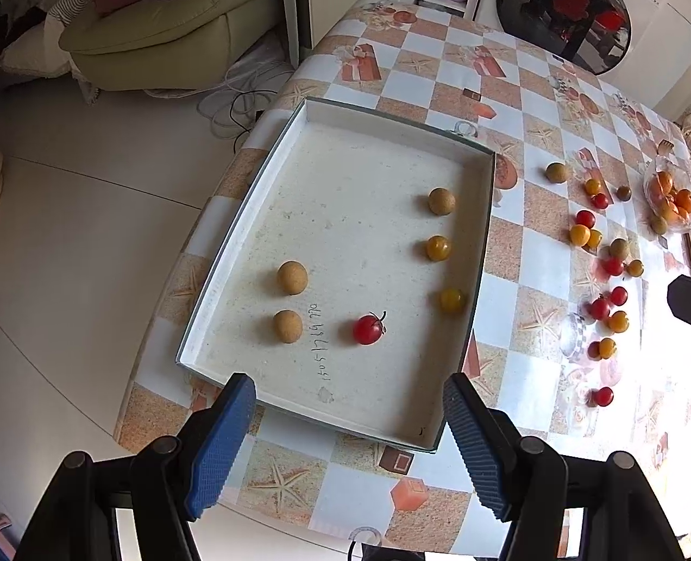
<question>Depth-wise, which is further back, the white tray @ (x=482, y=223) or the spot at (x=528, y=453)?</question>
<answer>white tray @ (x=482, y=223)</answer>
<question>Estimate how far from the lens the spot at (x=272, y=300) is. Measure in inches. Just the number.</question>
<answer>11.2</answer>
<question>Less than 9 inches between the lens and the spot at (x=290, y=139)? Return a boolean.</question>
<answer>false</answer>
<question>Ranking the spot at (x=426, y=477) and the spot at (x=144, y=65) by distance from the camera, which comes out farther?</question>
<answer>spot at (x=144, y=65)</answer>
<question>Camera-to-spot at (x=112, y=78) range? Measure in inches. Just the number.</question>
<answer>38.4</answer>
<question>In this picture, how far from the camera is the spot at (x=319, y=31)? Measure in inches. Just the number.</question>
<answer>38.2</answer>
